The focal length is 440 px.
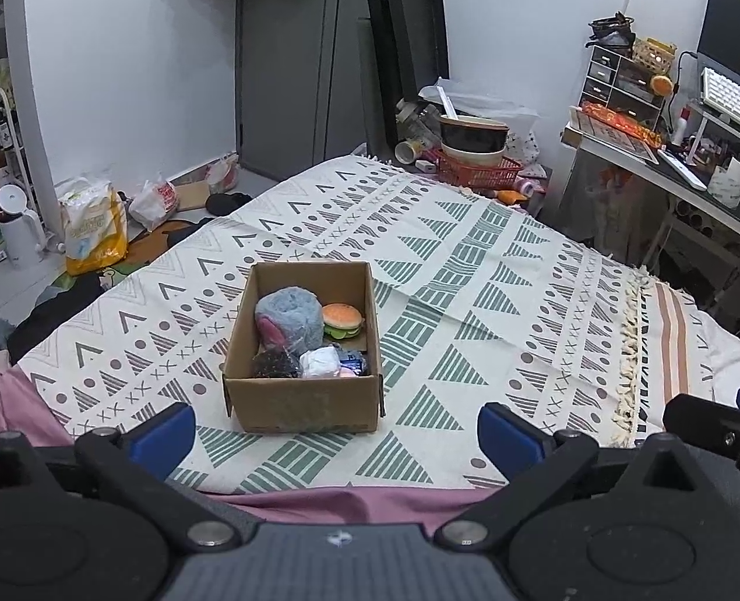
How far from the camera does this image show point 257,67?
1594mm

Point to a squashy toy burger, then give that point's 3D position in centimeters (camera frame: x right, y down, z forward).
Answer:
[341,320], at (-3.6, 2.5, 55.1)

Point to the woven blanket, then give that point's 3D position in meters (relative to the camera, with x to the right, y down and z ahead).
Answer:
[489, 287], at (0.190, -0.020, 0.673)

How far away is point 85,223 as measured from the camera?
1150 mm

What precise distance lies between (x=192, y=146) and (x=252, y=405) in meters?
1.562

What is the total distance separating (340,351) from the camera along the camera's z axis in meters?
0.530

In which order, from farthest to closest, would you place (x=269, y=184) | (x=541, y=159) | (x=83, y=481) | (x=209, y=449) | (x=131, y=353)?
(x=269, y=184) → (x=541, y=159) → (x=131, y=353) → (x=209, y=449) → (x=83, y=481)

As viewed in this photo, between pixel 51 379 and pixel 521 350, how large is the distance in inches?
24.97

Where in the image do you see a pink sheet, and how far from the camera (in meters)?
(337, 500), 0.386 meters

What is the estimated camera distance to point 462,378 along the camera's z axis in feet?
1.765

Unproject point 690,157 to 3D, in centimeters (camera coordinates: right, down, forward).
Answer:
(77.3, -33.7, 78.4)

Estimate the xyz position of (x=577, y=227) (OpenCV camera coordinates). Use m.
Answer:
(0.655, -0.228, 1.240)

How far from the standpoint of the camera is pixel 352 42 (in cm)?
133.7

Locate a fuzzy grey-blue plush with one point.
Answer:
[288, 314]

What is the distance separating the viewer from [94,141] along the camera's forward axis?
3.960 feet

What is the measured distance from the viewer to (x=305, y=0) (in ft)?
4.299

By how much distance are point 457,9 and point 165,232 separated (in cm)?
126.3

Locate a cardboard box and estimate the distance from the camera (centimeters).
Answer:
(305,410), 42.2 centimeters

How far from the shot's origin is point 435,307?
61.6cm

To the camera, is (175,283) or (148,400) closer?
(148,400)

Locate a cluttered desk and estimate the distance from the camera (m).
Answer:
(693,177), 0.671 m

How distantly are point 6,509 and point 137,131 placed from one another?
1.666 meters

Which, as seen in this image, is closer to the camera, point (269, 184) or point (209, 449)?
point (209, 449)
